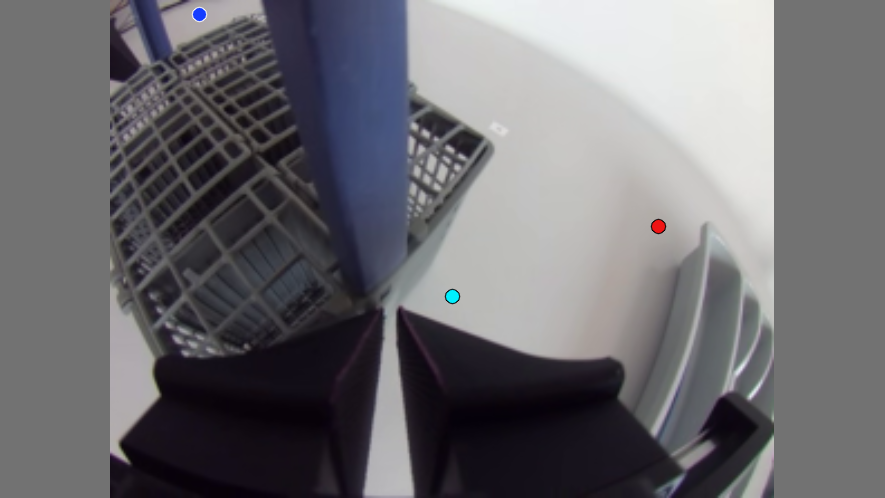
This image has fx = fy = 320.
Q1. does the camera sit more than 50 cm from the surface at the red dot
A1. No.

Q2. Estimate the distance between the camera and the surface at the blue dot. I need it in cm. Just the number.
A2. 37.7

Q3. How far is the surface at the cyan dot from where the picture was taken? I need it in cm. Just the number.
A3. 22.3

